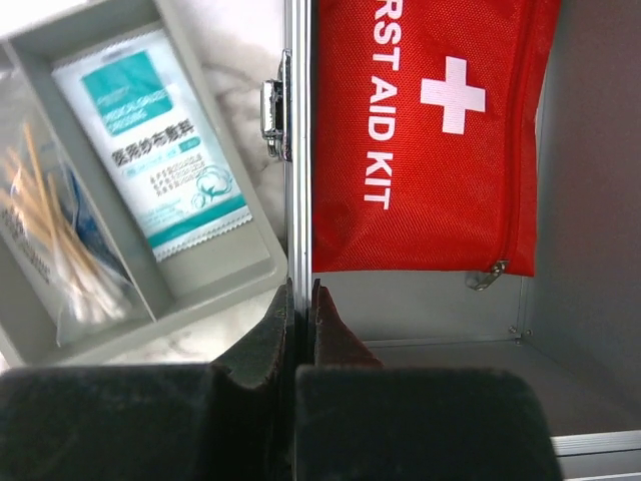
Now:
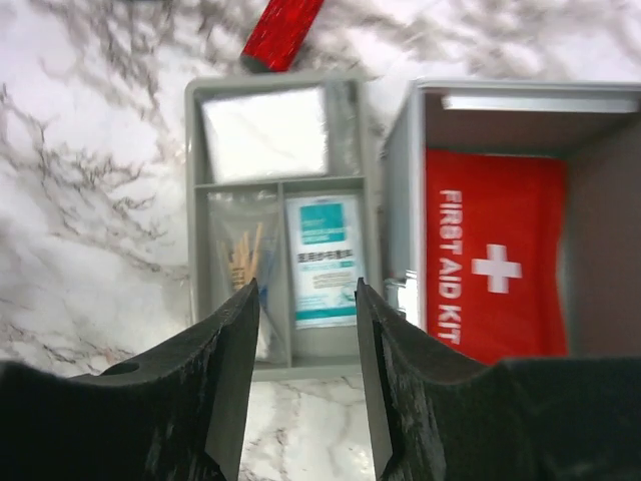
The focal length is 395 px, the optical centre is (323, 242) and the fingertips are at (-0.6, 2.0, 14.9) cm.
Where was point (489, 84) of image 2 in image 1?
out of view
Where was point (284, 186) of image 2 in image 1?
[19, 47]
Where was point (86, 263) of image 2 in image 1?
out of view
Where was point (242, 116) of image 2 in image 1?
out of view
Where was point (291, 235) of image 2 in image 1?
[89, 128]
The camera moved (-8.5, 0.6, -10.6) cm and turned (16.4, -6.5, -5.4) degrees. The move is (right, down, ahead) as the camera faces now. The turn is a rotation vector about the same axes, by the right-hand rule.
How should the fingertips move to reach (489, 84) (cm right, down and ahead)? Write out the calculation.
Same point in image 1: out of view, so can't triangulate
Depth ≈ 23.1 cm
Right of the camera ≈ 9.8 cm
Down from the camera ≈ -9.4 cm
Offset = (right, down, depth) − fingertips = (9.8, -9.4, 23.1) − (-0.6, 2.0, 14.9) = (10.4, -11.4, 8.2) cm
Would the fingertips close on that exact spot? no
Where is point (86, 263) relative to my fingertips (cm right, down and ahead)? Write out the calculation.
Same point in image 1: out of view, so can't triangulate
Depth ≈ 32.9 cm
Right of the camera ≈ -20.0 cm
Down from the camera ≈ 1.7 cm
Offset = (right, down, depth) − fingertips = (-20.0, 1.7, 32.9) − (-0.6, 2.0, 14.9) = (-19.4, -0.3, 18.0) cm
Would the fingertips close on that exact spot? no
